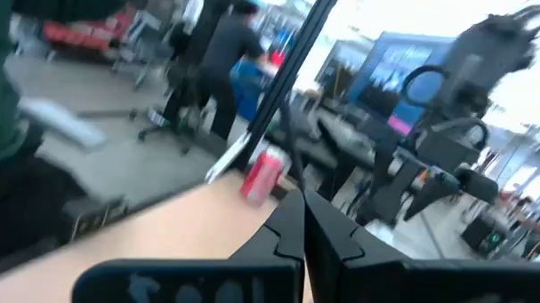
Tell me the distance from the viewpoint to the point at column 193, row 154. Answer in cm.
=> Somewhere near 269.7 centimetres.
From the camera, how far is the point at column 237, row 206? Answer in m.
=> That's 0.627 metres.
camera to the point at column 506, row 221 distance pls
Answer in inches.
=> 159.1 inches from the camera.
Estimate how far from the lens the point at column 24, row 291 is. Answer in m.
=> I'd say 0.288 metres.
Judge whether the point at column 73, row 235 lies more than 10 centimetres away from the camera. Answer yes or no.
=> Yes
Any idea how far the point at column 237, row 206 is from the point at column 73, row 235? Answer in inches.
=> Close to 12.8 inches.
